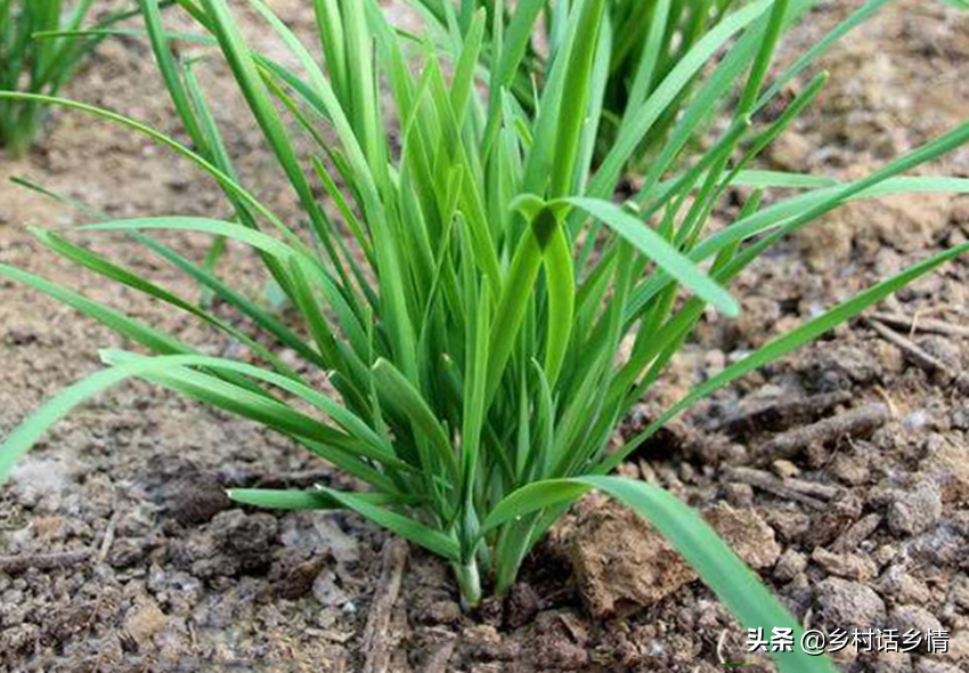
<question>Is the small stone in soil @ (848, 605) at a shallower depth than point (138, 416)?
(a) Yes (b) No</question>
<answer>(a) Yes</answer>
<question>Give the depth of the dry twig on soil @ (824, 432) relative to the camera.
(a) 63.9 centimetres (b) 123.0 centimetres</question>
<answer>(a) 63.9 centimetres</answer>
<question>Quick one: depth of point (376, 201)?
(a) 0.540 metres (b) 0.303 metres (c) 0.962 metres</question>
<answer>(a) 0.540 metres</answer>
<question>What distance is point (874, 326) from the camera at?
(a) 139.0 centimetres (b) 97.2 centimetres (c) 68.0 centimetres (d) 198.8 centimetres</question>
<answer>(c) 68.0 centimetres</answer>
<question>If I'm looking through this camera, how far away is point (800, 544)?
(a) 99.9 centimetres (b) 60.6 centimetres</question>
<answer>(b) 60.6 centimetres</answer>
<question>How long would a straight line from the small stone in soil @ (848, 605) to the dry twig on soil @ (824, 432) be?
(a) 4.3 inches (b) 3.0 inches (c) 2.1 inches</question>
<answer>(b) 3.0 inches</answer>
